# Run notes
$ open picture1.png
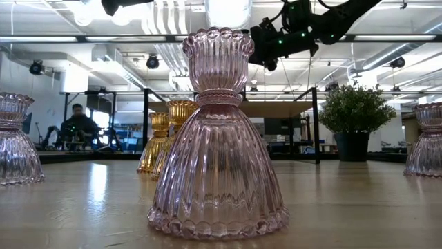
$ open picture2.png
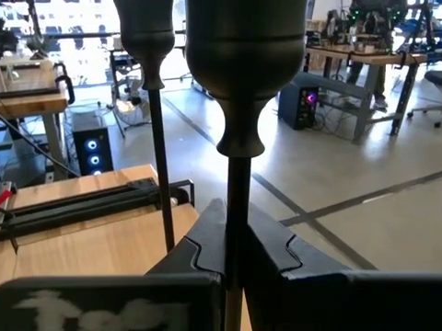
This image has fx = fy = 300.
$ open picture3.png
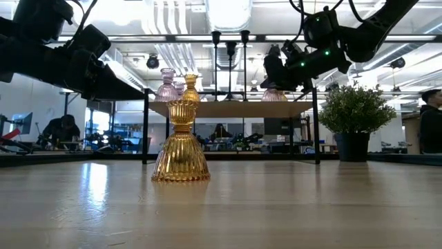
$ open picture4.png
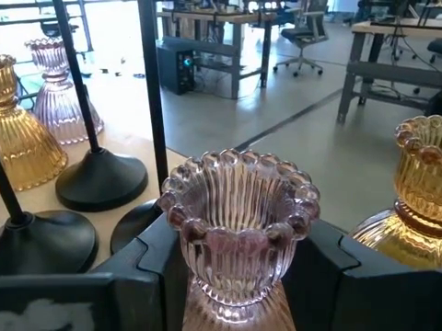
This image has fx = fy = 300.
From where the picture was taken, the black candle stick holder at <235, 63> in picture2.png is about 0.07 meters away.
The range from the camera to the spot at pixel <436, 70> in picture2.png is 3.43 meters.
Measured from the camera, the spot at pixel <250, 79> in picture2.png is 0.07 meters away.
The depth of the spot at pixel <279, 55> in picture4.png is 4.18 meters.
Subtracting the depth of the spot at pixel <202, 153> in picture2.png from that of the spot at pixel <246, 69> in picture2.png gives -2.83 meters.
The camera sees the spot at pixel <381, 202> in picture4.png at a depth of 1.81 meters.
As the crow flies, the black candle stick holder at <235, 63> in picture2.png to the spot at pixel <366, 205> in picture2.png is 2.33 meters.
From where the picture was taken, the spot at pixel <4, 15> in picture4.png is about 3.37 meters away.
